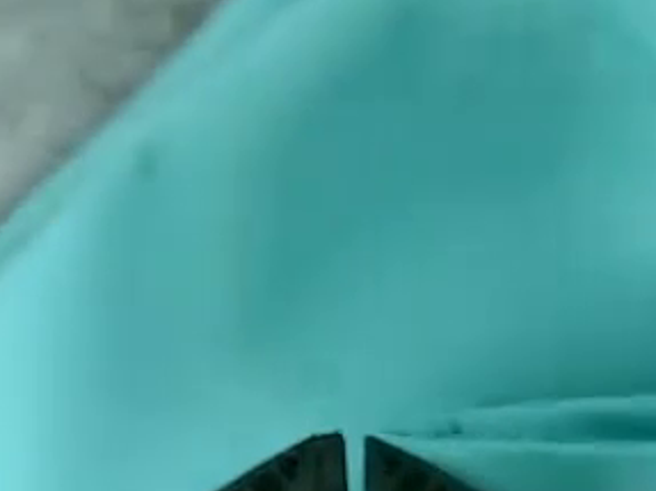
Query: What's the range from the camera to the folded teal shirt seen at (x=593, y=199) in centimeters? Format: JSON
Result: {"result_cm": 13.1}
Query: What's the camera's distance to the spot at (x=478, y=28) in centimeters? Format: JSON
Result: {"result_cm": 12.8}
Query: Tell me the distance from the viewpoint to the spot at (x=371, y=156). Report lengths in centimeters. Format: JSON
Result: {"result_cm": 13.5}
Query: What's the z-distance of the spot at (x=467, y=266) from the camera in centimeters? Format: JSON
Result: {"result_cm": 13.5}
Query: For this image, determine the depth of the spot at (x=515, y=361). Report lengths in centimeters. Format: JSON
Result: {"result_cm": 13.6}
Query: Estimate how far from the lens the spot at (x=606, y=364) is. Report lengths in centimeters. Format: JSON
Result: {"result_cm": 13.5}
